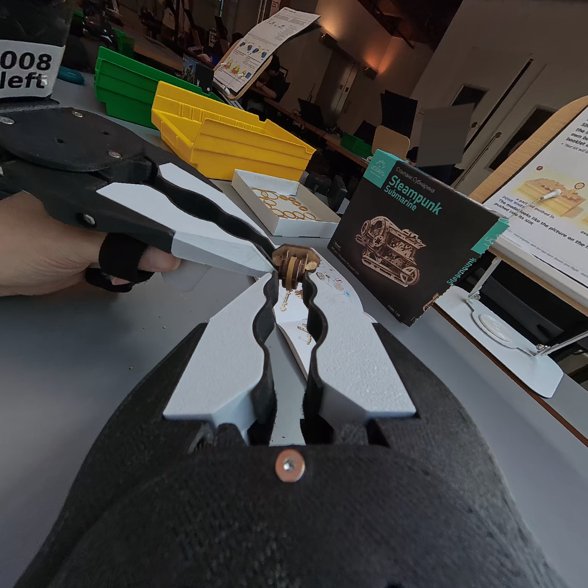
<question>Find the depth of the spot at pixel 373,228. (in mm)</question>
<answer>Approximately 377 millimetres.</answer>
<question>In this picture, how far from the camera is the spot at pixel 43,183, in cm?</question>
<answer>11.1 centimetres, roughly.</answer>
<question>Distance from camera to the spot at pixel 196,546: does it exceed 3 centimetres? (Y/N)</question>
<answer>Y</answer>
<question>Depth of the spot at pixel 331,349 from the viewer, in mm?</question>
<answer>The depth is 83 millimetres.</answer>
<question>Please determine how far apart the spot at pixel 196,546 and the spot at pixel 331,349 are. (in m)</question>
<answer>Around 0.056 metres.</answer>
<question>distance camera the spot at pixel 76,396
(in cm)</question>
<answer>Around 15.7 centimetres.</answer>
